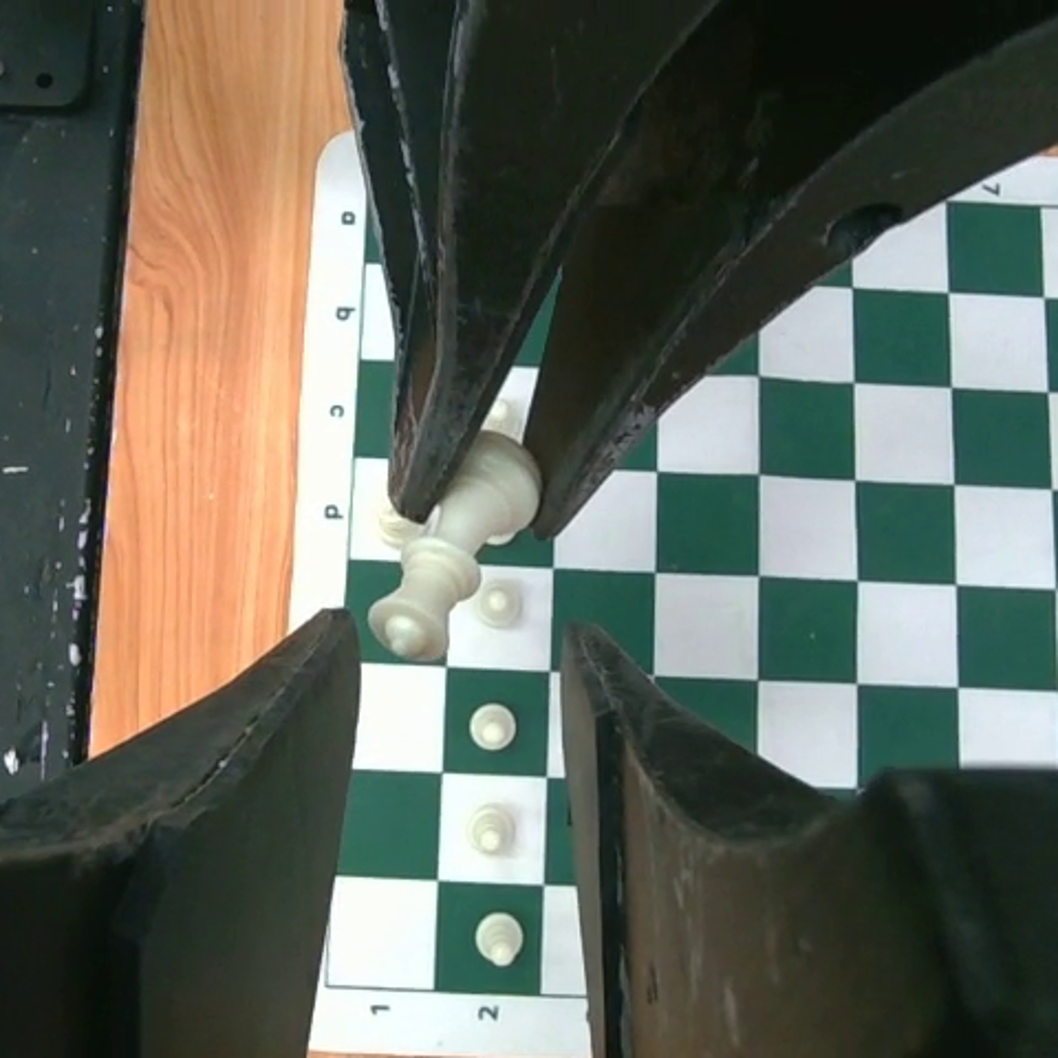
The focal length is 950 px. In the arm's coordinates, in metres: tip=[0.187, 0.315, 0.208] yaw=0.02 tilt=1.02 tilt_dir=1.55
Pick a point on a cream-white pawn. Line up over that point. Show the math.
Cream-white pawn: at (492, 497)
Spot straight below the gripper: (455, 638)
Offset right in the picture ≈ 0.006 m
Offset up in the picture ≈ 0.022 m
Picture right, in the arm's axes = (cos(yaw), sin(yaw)) = (cos(0.02), sin(0.02)) = (1.000, 0.020)
Picture up, in the arm's axes = (-sin(yaw), cos(yaw)) = (-0.020, 1.000)
Move = offset right × picture right + offset up × picture up = 0.006 × (1.000, 0.020) + 0.022 × (-0.020, 1.000) = (0.006, 0.022) m
New position = tip + move = (0.187, 0.315) + (0.006, 0.022) = (0.193, 0.337) m
Length of the move = √(0.006² + 0.022²) = 0.023 m
Lined up before the move (within 0.02 m)? 0.023 ≥ 0.02, so no
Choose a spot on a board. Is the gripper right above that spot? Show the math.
Board: at (882, 552)
Spot straight below the gripper: (455, 638)
Offset right in the picture ≈ 0.159 m
Offset up in the picture ≈ 0.035 m
Picture right, in the arm's axes = (cos(yaw), sin(yaw)) = (cos(0.02), sin(0.02)) = (1.000, 0.020)
Picture up, in the arm's axes = (-sin(yaw), cos(yaw)) = (-0.020, 1.000)
Move = offset right × picture right + offset up × picture up = 0.159 × (1.000, 0.020) + 0.035 × (-0.020, 1.000) = (0.158, 0.038) m
New position = tip + move = (0.187, 0.315) + (0.158, 0.038) = (0.345, 0.353) m
Length of the move = √(0.158² + 0.038²) = 0.163 m
Lined up (within 0.02 m)? 0.163 ≥ 0.02, so no
